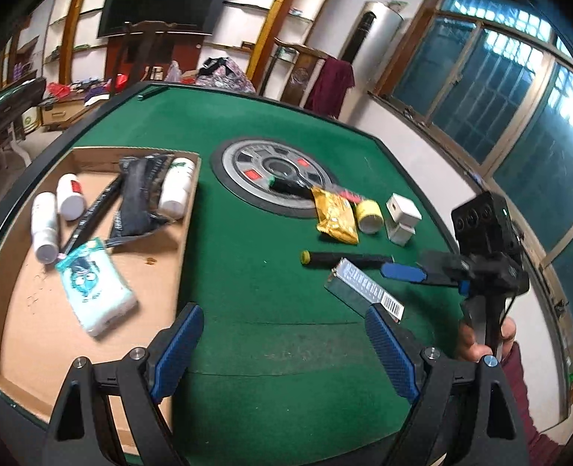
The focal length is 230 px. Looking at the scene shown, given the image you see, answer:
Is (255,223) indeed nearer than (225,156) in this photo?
Yes

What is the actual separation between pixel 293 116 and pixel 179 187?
51.1 centimetres

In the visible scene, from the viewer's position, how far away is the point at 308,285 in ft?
0.785

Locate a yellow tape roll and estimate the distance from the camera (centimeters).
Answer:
(368, 215), 32.0 centimeters

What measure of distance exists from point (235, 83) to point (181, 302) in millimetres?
1884

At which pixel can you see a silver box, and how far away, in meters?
[364,290], 0.225 meters

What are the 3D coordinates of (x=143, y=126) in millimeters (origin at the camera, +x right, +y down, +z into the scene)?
(-272, -207, 341)

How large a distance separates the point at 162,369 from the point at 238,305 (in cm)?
13.6

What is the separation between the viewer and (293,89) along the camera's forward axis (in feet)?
3.815

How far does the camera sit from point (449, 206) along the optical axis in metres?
1.081

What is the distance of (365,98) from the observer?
1826 mm

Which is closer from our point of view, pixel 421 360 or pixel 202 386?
pixel 421 360

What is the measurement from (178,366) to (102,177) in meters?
0.288

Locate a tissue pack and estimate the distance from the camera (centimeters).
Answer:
(96, 286), 12.8 centimeters

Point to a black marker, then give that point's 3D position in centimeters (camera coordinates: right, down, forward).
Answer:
(328, 259), at (4.8, 3.0, 26.1)

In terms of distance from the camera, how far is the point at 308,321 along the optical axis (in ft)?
0.688

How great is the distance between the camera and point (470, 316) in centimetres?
15.7

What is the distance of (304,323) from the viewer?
0.207m

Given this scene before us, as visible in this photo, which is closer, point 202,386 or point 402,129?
point 202,386

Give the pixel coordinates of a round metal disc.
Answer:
(278, 172)

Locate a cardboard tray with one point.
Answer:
(38, 330)

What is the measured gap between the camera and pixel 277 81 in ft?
6.094

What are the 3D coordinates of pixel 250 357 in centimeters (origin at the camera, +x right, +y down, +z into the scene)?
(-3.0, 10.3, 16.7)
